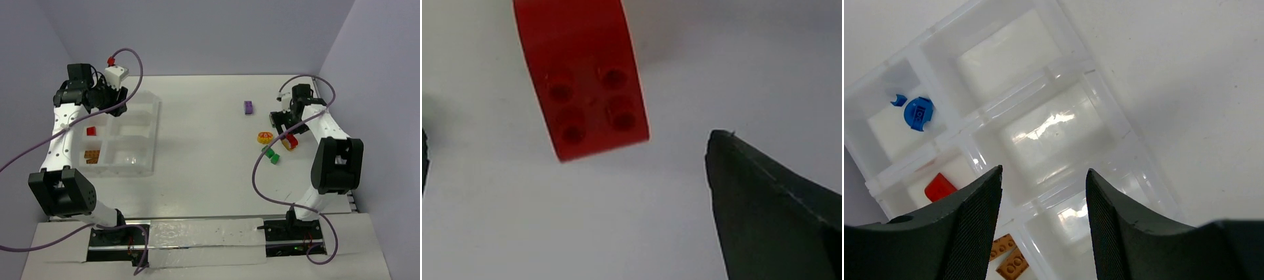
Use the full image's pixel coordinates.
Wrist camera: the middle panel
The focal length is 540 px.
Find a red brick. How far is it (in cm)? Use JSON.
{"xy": [582, 74], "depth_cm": 16.2}
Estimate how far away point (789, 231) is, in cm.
8.7
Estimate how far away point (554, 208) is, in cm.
26.5
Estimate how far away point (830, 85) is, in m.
0.247
